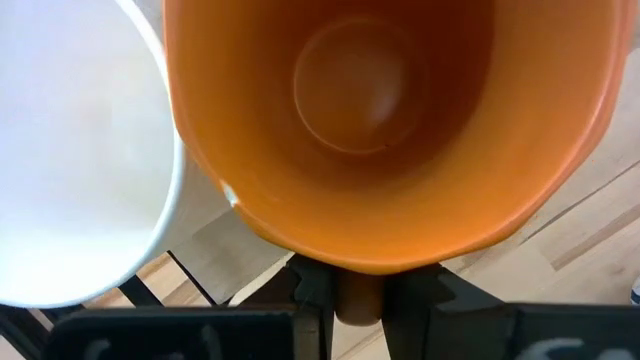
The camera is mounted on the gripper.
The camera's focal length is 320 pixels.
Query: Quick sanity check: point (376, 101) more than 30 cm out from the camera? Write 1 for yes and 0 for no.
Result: 0
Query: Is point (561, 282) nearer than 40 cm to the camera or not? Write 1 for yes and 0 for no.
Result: 1
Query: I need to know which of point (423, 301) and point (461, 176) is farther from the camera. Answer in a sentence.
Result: Given point (423, 301) and point (461, 176), the farther one from the lens is point (461, 176).
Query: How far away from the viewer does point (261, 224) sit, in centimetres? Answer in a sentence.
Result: The z-distance from the camera to point (261, 224) is 7.3 cm.
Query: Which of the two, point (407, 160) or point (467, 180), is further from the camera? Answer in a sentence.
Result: Between point (467, 180) and point (407, 160), the one that lies farther from the camera is point (407, 160).
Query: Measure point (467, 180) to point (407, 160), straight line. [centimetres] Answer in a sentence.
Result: The 3D distance between point (467, 180) and point (407, 160) comes to 3.8 cm.
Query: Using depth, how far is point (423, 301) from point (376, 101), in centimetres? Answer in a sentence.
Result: Taking depth into account, point (423, 301) and point (376, 101) are 10.7 cm apart.
